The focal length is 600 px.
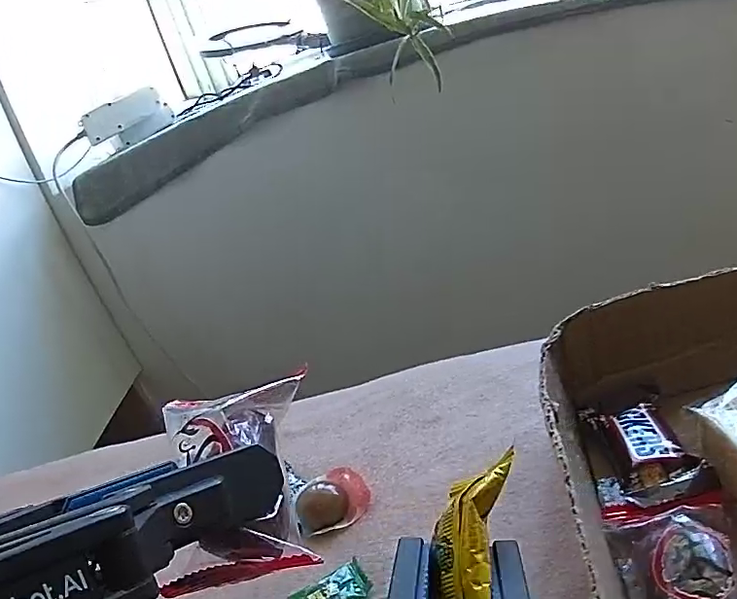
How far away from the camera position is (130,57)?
3.968 ft

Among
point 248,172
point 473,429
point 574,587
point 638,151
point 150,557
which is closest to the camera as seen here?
point 150,557

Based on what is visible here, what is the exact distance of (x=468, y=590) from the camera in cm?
9.7

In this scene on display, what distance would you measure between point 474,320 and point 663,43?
437 mm

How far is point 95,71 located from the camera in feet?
3.118

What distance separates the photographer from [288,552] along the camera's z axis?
157mm

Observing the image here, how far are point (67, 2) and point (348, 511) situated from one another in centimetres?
102.8

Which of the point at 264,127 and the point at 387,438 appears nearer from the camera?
the point at 387,438

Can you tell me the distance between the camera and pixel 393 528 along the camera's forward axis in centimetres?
27.4

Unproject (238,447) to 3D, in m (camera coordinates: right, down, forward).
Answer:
(-0.038, 0.042, 0.168)

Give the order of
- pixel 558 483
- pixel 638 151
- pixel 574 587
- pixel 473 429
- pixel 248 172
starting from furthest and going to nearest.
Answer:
1. pixel 248 172
2. pixel 638 151
3. pixel 473 429
4. pixel 558 483
5. pixel 574 587

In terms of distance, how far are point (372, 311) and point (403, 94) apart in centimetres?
28.9

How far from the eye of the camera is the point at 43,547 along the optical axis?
81 millimetres

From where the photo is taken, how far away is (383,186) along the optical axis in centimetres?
72.8

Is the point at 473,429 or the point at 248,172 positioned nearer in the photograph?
the point at 473,429

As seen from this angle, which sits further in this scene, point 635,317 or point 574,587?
point 635,317

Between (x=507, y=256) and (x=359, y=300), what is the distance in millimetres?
201

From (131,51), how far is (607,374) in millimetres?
1311

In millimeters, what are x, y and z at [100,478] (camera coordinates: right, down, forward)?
(-213, 130, 421)

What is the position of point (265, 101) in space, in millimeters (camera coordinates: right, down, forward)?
(-128, -243, 698)

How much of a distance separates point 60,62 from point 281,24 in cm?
52.7

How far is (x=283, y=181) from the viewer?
0.738m

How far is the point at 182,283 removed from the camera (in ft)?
2.686
